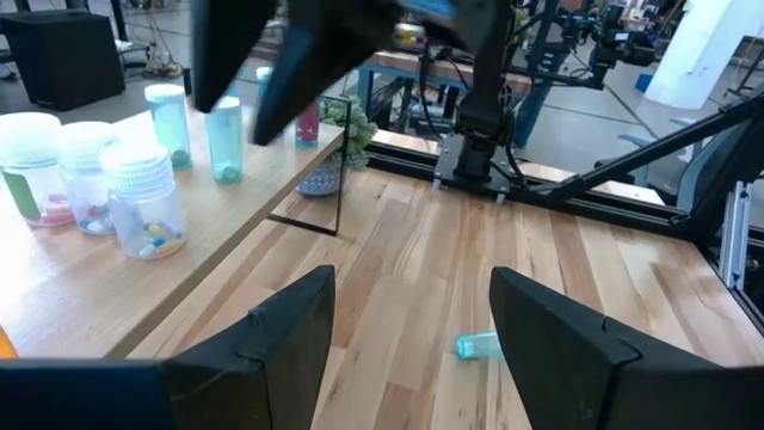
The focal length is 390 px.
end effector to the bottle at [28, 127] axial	0.116 m
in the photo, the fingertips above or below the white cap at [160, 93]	below
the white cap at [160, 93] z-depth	0.282 m
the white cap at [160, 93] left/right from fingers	0.176 m left
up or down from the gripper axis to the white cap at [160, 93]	up
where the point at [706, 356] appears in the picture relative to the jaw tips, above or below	below
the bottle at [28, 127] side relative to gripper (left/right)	left
